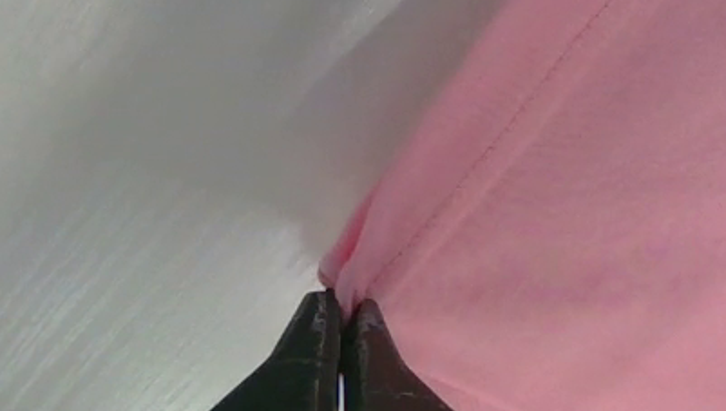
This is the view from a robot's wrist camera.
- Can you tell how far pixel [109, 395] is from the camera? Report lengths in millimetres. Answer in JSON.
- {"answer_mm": 178}
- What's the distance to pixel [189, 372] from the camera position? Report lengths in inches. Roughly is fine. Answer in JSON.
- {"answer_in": 7}
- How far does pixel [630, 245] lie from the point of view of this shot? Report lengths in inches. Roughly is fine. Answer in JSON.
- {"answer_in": 7}
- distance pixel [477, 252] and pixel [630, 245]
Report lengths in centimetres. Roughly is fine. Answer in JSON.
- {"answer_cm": 3}
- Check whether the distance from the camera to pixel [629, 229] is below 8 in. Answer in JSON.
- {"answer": true}
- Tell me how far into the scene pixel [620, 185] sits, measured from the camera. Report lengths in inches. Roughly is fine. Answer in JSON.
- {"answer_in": 6}
